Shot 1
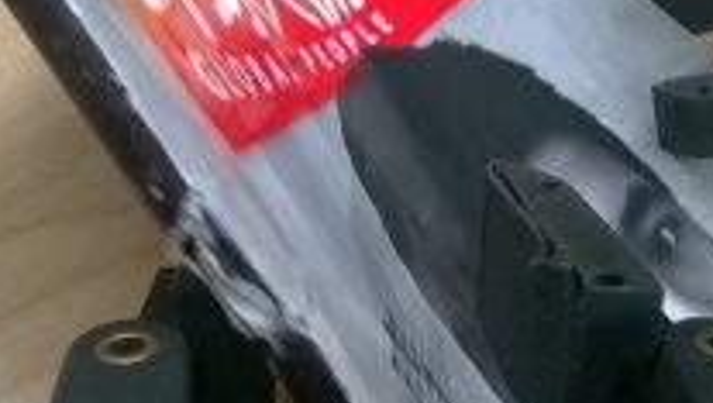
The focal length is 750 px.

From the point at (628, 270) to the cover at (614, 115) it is 13.1cm.
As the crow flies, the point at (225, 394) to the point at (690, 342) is 4.5cm.
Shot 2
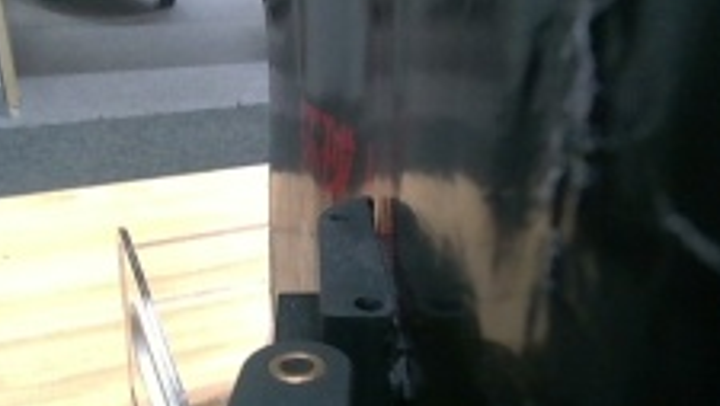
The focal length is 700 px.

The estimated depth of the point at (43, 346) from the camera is 40.5cm.
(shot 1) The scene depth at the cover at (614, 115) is 19.8cm.
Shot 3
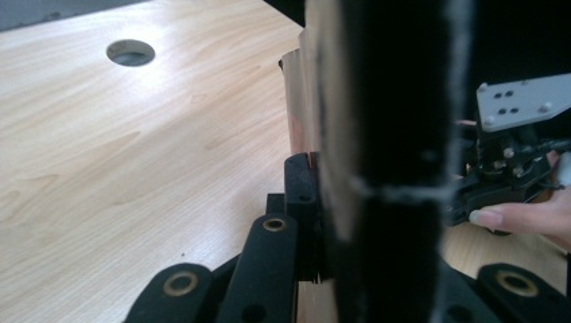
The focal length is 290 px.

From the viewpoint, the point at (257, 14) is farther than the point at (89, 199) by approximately 23.0cm.
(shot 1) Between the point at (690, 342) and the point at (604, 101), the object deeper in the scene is the point at (604, 101).
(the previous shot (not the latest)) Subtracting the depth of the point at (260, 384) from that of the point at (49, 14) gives 182.7cm.
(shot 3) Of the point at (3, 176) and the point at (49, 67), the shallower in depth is the point at (3, 176).
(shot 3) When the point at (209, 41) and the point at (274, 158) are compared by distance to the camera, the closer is the point at (274, 158).
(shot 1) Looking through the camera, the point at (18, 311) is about 12.4cm away.
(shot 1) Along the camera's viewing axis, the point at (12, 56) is 14.8cm out.
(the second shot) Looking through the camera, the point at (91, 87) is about 166.0cm away.
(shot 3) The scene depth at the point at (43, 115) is 25.8cm.
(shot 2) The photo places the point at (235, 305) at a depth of 45.6cm.
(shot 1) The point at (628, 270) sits 7.6cm from the camera.
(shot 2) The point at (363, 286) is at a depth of 8.8cm.
